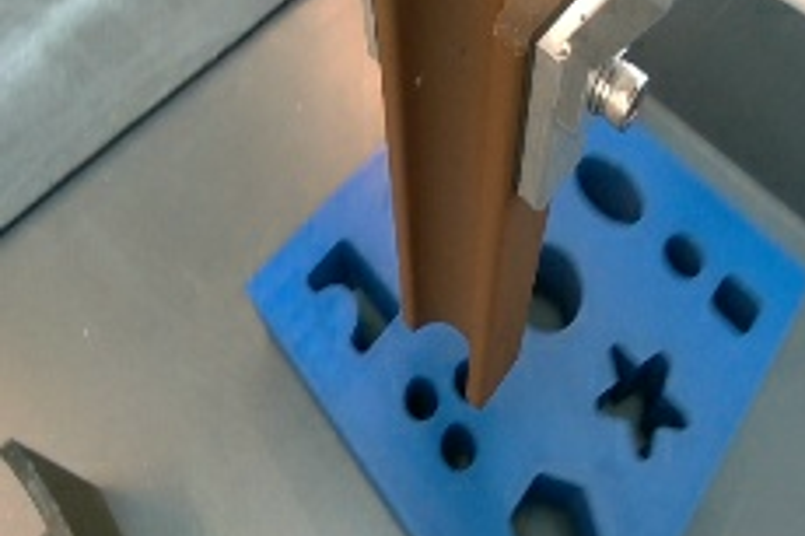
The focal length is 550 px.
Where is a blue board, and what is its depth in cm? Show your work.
Position in the image: (551, 513)
Edges: (394, 507), (710, 190)
Span in the image = √((710 − 394)² + (507 − 190)²) = 448 px
Physical span ≈ 22.5 cm
Distance from the camera = focal length × physical span / span in the image = 550 × 22.5 / 448 = 27.6 cm
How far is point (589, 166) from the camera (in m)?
0.342
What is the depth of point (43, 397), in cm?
33.0
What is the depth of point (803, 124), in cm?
34.3
